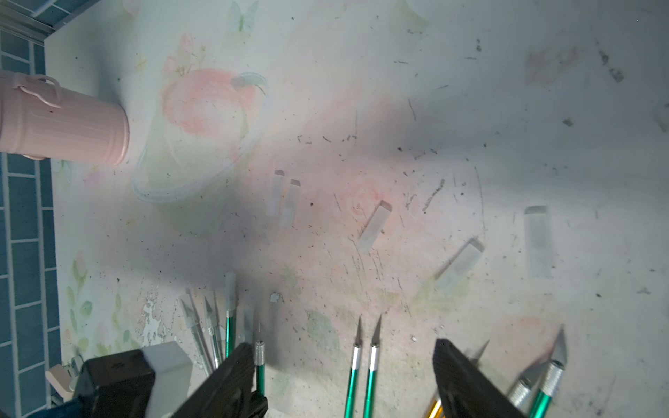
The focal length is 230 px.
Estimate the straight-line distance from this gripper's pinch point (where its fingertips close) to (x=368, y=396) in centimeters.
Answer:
16.1

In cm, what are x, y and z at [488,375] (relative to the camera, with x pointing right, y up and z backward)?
(11.6, -11.3, -17.9)

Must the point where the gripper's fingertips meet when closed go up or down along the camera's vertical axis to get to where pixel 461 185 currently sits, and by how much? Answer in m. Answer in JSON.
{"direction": "up", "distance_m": 0.073}

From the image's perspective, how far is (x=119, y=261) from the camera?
38.4 cm

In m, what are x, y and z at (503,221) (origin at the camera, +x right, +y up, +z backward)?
(0.121, -0.003, -0.172)

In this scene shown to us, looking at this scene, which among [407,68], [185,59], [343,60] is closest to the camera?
[407,68]

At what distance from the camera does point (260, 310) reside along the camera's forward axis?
0.267 m

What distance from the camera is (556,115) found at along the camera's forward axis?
6.18 inches

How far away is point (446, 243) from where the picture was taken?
0.614 feet

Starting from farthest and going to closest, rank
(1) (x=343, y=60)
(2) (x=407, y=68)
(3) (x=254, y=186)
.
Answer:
1. (3) (x=254, y=186)
2. (1) (x=343, y=60)
3. (2) (x=407, y=68)

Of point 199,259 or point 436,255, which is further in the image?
point 199,259

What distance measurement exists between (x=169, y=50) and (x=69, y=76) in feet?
0.944

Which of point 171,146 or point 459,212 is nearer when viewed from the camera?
point 459,212

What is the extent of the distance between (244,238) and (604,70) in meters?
0.320

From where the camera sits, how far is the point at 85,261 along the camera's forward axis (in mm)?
432

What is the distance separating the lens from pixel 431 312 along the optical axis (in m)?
0.194

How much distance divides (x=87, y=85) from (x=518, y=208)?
2.086ft

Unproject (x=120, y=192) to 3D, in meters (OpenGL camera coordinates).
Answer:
(-0.345, 0.036, -0.374)

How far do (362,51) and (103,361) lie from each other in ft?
0.887

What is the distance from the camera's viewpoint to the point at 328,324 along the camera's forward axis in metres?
0.233

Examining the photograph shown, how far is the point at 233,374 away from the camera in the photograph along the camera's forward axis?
0.255 ft

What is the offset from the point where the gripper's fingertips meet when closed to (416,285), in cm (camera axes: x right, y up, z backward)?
(6.6, -0.3, -10.3)

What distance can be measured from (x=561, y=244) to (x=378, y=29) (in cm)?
20.9

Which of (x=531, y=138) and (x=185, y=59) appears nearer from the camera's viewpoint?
(x=531, y=138)

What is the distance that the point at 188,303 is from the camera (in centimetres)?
31.0

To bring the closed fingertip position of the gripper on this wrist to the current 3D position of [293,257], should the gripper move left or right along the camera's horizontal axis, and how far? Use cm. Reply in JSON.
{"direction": "left", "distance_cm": 4.6}

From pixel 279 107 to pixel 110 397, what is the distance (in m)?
0.236
